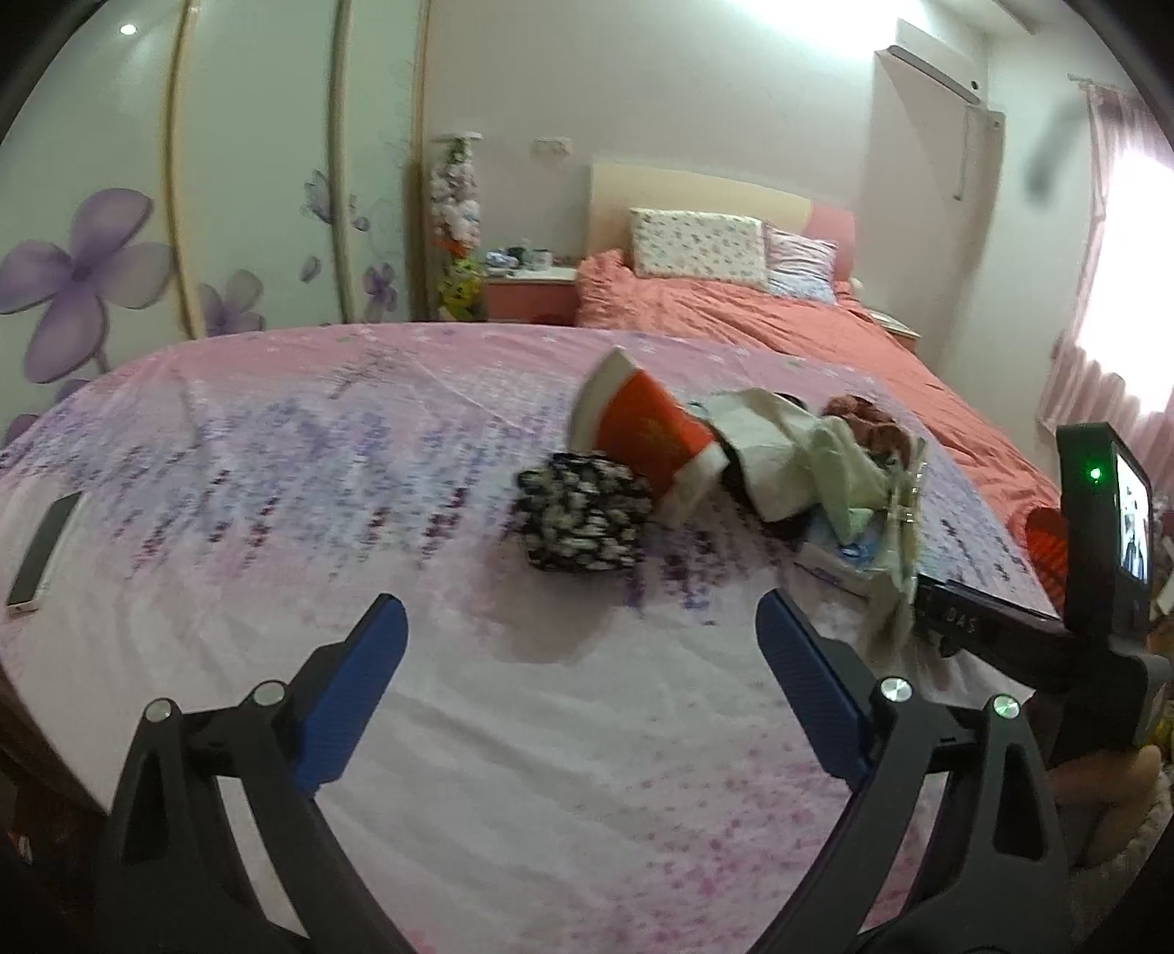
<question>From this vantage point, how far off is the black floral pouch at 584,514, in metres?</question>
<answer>0.201 m</answer>
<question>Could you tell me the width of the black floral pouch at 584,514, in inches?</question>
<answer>2.7 in</answer>
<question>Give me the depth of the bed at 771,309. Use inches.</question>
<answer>65.4 in</answer>
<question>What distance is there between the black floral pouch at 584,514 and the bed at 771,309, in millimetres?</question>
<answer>1803 mm</answer>
